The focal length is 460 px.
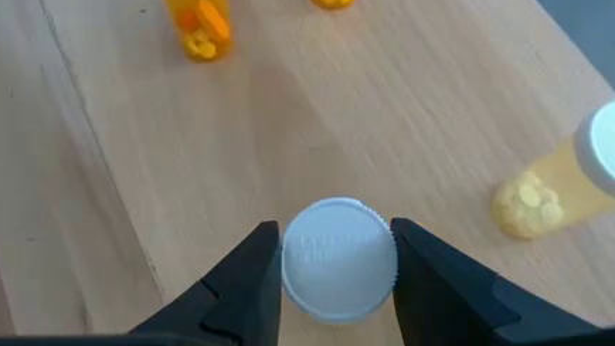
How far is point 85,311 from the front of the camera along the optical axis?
0.948 feet

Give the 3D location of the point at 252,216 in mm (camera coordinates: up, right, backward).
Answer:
(-15, -20, -166)

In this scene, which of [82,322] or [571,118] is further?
[82,322]

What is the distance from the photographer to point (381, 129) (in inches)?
7.14

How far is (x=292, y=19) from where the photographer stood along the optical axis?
195 mm

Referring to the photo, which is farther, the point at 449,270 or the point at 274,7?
the point at 274,7

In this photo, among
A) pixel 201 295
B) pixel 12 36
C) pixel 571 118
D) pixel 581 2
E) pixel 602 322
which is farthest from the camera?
pixel 581 2

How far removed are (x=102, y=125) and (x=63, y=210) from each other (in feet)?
0.55

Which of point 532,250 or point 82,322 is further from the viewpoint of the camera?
point 82,322

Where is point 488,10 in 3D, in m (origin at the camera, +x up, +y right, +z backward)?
(0.073, 0.081, -0.207)

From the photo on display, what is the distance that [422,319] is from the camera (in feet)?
0.27

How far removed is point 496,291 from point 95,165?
0.31 meters

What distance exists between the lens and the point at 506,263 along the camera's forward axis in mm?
167

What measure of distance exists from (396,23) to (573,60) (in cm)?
7.7

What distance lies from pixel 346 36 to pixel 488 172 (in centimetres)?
8.0

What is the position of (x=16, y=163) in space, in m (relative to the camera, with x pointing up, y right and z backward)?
(0.007, -0.207, -0.318)

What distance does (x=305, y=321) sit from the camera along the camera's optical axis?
0.15 meters

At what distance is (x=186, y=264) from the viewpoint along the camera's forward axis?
15.9cm

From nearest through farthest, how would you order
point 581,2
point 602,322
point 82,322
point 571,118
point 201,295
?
point 201,295
point 602,322
point 571,118
point 82,322
point 581,2

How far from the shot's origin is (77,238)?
0.30 metres

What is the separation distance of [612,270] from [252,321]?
156mm

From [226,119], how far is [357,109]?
0.171 feet

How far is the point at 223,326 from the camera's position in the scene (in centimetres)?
6.0
